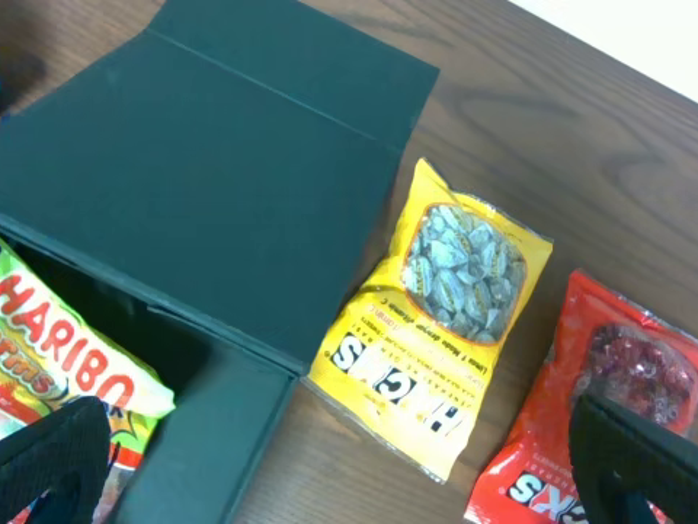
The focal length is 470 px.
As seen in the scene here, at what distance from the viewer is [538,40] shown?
37.8 cm

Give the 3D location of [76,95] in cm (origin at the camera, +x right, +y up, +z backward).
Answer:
(-15.8, 9.7, -26.5)

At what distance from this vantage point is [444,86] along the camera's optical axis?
0.35 m

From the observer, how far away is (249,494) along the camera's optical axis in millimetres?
276

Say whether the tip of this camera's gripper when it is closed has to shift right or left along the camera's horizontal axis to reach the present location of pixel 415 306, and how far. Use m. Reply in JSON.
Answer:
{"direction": "right", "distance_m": 0.043}

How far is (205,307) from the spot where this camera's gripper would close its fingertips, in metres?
0.14

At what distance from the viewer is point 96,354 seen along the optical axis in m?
0.26

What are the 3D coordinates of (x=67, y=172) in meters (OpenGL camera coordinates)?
(-0.143, 0.045, -0.233)

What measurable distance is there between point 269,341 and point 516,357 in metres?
0.18

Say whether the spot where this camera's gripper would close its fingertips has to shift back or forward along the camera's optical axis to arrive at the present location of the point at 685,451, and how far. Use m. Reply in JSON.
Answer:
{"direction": "back", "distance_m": 0.025}

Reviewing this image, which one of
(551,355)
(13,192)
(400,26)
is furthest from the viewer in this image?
(400,26)

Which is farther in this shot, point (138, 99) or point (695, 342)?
point (695, 342)

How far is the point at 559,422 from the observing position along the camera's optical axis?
0.28 m

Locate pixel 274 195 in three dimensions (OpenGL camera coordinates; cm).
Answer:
(-4.3, 3.8, -27.1)

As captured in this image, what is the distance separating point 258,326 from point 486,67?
0.898 ft

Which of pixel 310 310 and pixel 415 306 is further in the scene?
pixel 415 306

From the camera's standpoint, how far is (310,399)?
0.29 meters

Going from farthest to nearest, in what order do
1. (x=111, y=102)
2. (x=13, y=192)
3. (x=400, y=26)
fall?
(x=400, y=26) → (x=111, y=102) → (x=13, y=192)

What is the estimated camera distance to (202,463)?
0.27 metres

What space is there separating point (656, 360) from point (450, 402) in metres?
0.13

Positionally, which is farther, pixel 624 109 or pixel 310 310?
pixel 624 109

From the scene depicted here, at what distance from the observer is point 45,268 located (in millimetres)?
279

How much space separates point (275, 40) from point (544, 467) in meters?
0.33

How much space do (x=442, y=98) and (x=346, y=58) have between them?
3.02 inches

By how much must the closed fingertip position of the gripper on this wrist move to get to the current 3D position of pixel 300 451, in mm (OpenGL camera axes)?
(-26, -81, -190)

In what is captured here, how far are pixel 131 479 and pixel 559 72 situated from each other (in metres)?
0.41

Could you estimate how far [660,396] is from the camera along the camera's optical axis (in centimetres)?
29.2
